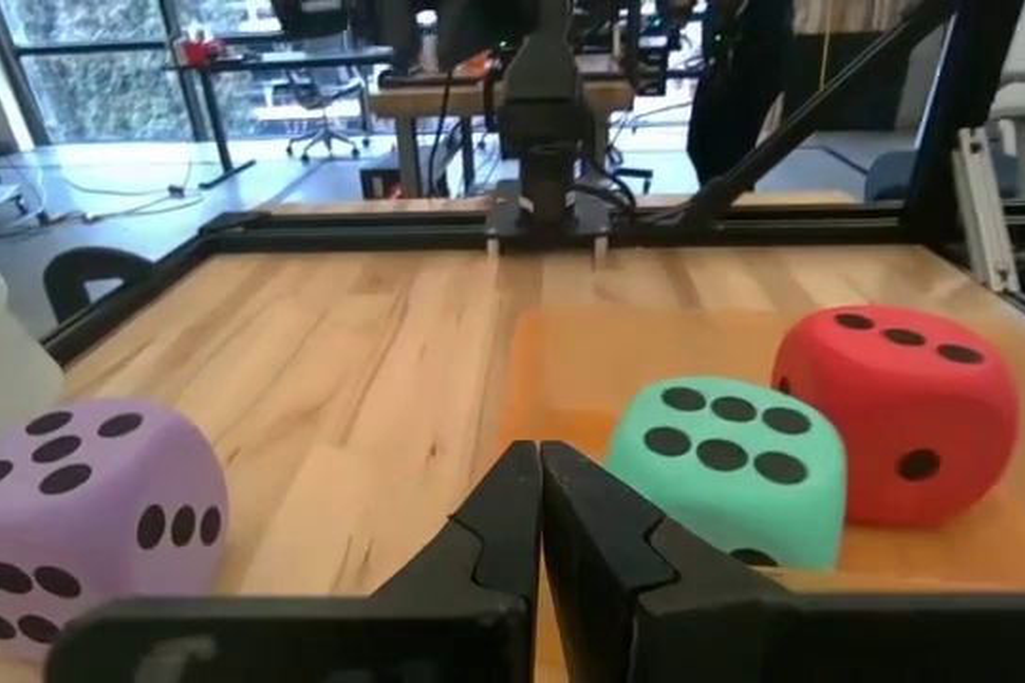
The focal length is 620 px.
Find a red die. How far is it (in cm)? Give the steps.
Pixel: (908, 380)
Edges: (854, 308), (964, 509)
Size in pixels = sqrt((964 - 854)**2 + (509 - 308)**2) = 229 px
Physical size ~ 10.1 cm
Depth = focal length * physical size / size in pixels = 620 * 10.1 / 229 = 27.3 cm
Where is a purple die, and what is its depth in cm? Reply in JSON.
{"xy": [76, 515], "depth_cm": 21.1}
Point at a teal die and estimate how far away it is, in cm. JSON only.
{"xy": [726, 452], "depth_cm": 21.7}
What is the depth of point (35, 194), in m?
4.014
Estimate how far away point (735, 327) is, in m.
0.345
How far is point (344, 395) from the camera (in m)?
0.409
